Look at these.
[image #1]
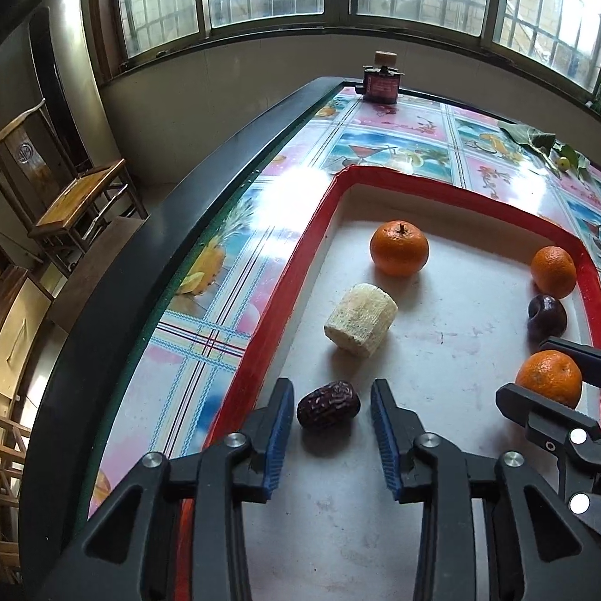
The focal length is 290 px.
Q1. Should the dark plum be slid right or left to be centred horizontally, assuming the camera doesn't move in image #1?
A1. left

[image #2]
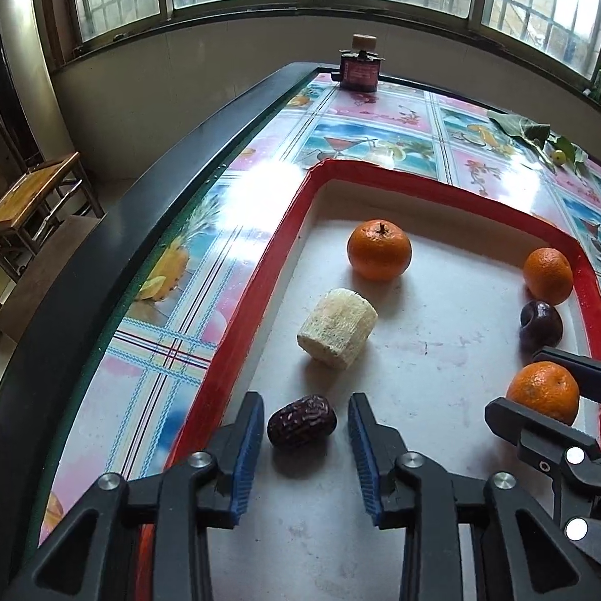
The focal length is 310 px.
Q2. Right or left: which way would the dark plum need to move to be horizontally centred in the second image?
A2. left

